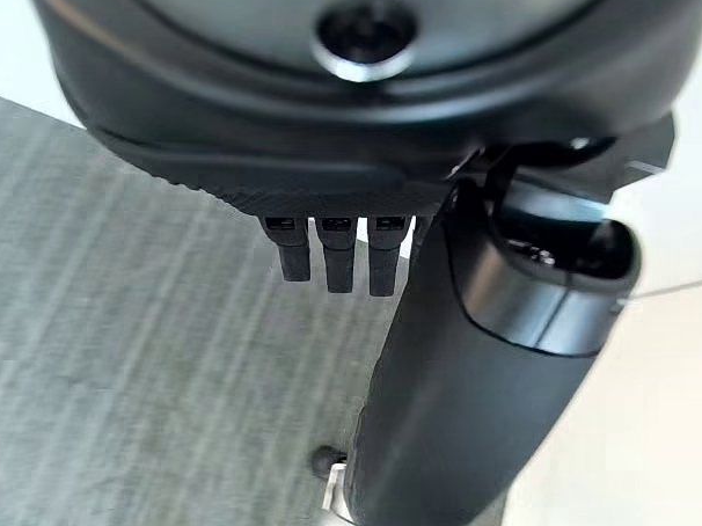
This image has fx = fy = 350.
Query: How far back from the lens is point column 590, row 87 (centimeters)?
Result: roughly 4.4 centimeters
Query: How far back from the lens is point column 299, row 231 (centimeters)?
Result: roughly 14.1 centimeters
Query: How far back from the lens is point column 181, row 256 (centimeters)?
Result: roughly 63.5 centimeters
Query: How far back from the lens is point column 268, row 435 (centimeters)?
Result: roughly 59.4 centimeters
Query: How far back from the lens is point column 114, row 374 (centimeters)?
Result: roughly 57.8 centimeters
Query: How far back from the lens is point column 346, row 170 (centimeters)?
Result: roughly 6.3 centimeters
